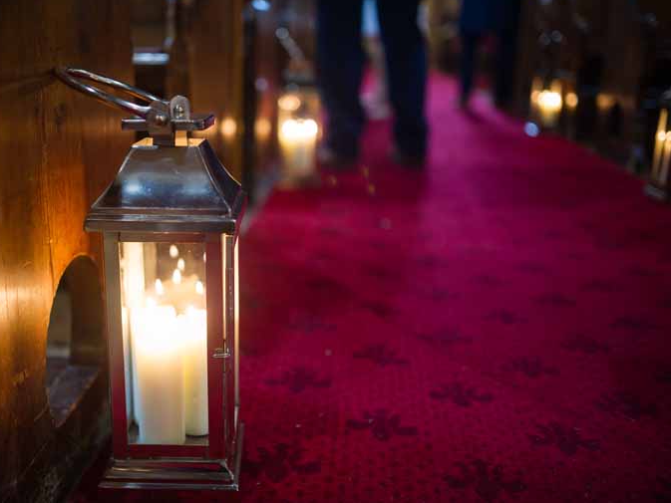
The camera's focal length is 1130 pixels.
Operator: Which sits further from the lens, the surface at x=530, y=391 or the lantern glass panel @ x=165, y=343?
Robot: The more distant is the surface at x=530, y=391.
Operator: please estimate depth for the surface at x=183, y=169
Robot: About 3.5 ft from the camera.
Operator: What is the depth value of the lit candle @ x=159, y=375?
Robot: About 3.8 ft from the camera.
Operator: Based on this photo, what's the distance between the surface at x=183, y=169 and the lit candle @ x=159, y=375?
Robot: Around 0.7 ft.
Operator: How far is the surface at x=642, y=396 from where the picture was taken?
Robot: I'd estimate 4.5 ft.
Operator: Range to the surface at x=655, y=356?
Robot: Somewhere near 4.8 ft.
